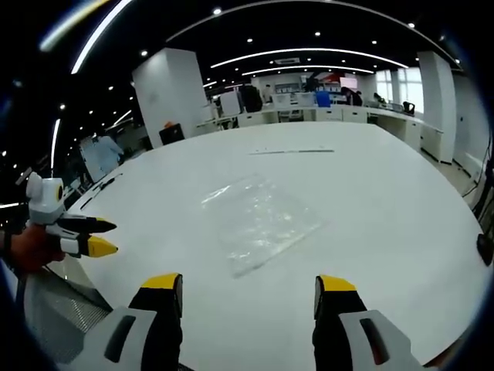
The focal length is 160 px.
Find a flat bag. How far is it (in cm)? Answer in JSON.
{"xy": [261, 222], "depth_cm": 25.3}
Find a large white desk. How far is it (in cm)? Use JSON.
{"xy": [386, 193], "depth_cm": 21.8}
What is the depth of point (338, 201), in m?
0.242
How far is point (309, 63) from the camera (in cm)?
312.7
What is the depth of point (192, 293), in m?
0.176
